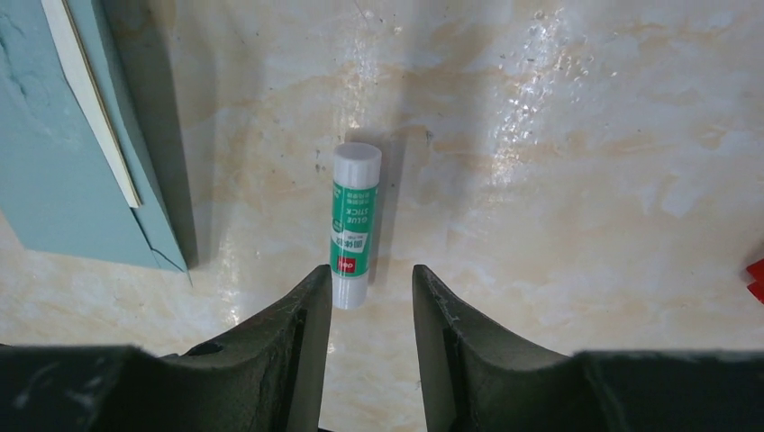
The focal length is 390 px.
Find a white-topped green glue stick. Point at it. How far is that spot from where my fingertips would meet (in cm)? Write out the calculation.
Where the fingertips would meet: at (371, 272), depth ≈ 14.9 cm
White-topped green glue stick: at (357, 155), depth ≈ 15.8 cm
Forward = object depth − fingertip depth = 15.8 − 14.9 = 0.9 cm
Right of the fingertips ≈ -0.6 cm
Down from the fingertips ≈ -4.6 cm
Distance = √(forward² + right² + down²) = √(0.9² + (-0.6)² + (-4.6)²) = 4.7 cm
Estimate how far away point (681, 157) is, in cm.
14.9
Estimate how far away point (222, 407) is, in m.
0.049
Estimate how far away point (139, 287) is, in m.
0.246
